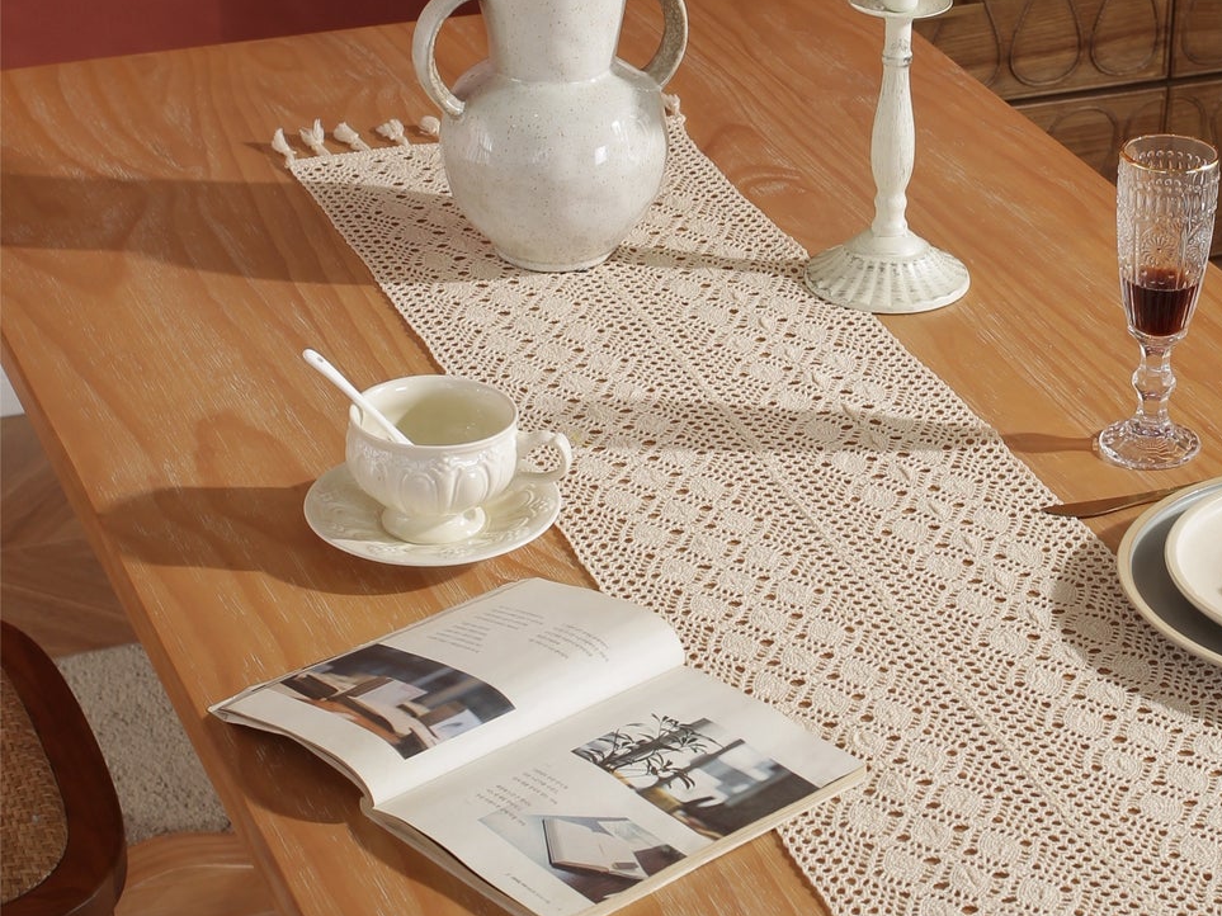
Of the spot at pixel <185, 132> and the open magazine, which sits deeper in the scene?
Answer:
The spot at pixel <185, 132>
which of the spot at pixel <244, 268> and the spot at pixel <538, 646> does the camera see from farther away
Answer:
The spot at pixel <244, 268>
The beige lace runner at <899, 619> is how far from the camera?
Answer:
213 centimetres
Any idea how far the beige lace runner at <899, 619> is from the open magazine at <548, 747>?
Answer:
25 centimetres
